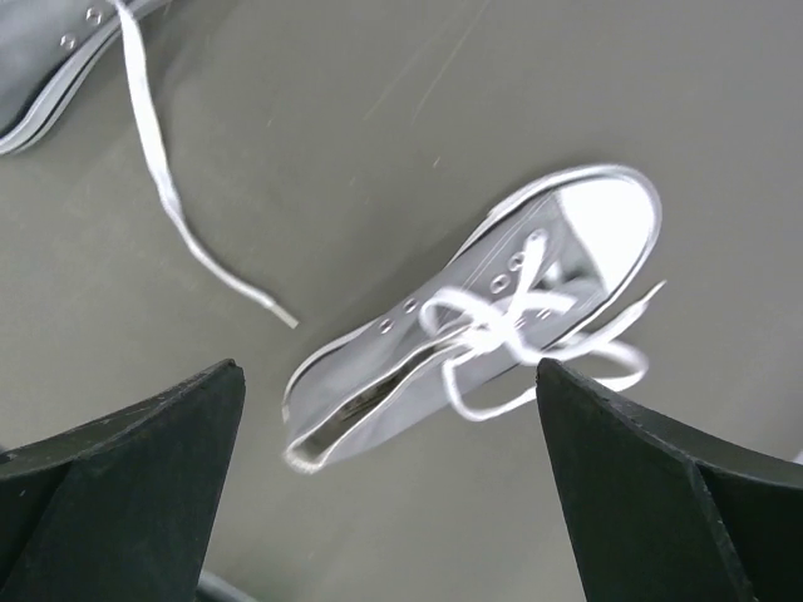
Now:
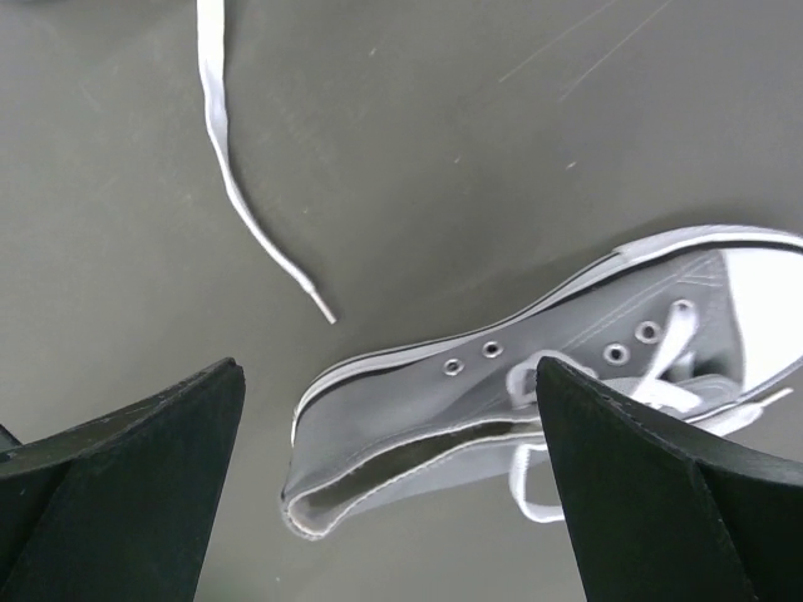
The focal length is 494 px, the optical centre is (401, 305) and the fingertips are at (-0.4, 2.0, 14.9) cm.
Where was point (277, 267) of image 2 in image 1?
[242, 295]
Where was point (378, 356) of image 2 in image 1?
[336, 341]
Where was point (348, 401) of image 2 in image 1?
[318, 374]
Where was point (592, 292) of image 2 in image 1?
[473, 247]
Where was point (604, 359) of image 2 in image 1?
[491, 289]
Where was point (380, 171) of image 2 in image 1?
[300, 203]
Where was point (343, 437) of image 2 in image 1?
[319, 397]
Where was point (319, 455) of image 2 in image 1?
[304, 415]
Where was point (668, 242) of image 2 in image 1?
[519, 196]
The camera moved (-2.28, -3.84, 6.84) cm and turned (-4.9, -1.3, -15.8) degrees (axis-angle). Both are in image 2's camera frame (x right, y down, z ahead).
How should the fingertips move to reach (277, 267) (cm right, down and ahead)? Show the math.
Match in image 1: (242, 295)
Lens distortion: small
Corrected for the turn = (242, 295) rotated by (4.9, 1.3, 15.8) degrees = (267, 212)
Disparity in y = 212 - 267 = -55 px
Pixels from centre = 212 - 305 = -93 px
Depth = (focal length * move down - pixels from centre * move ahead) / disparity = (494 * (-3.84) - (-93) * 6.84) / (-55) = (-1896.96 - (-636.12)) / (-55) = -1260.84 / (-55) = 22.9 cm
Right of the camera = (x - centre x) * depth / focal length = (277 - 401) * 22.9 / 494 = -5.7 cm
Down from the camera = (y - centre y) * depth / focal length = (267 - 305) * 22.9 / 494 = -1.8 cm
From the fingertips = (right, down, depth) - fingertips = (-5.7, -1.8, 22.9) - (-0.4, 2.0, 14.9) = (-5.3, -3.8, 8.0) cm
Between the fingers? no
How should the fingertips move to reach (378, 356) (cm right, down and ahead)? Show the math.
Match in image 1: (336, 341)
Lens distortion: small
Corrected for the turn = (336, 341) rotated by (4.9, 1.3, 15.8) degrees = (346, 282)
Disparity in y = 282 - 356 = -74 px
Pixels from centre = 282 - 305 = -23 px
Depth = (focal length * move down - pixels from centre * move ahead) / disparity = (494 * (-3.84) - (-23) * 6.84) / (-74) = (-1896.96 - (-157.32)) / (-74) = -1739.64 / (-74) = 23.5 cm
Right of the camera = (x - centre x) * depth / focal length = (378 - 401) * 23.5 / 494 = -1.1 cm
Down from the camera = (y - centre y) * depth / focal length = (356 - 305) * 23.5 / 494 = 2.4 cm
From the fingertips = (right, down, depth) - fingertips = (-1.1, 2.4, 23.5) - (-0.4, 2.0, 14.9) = (-0.7, 0.4, 8.6) cm
Between the fingers? no
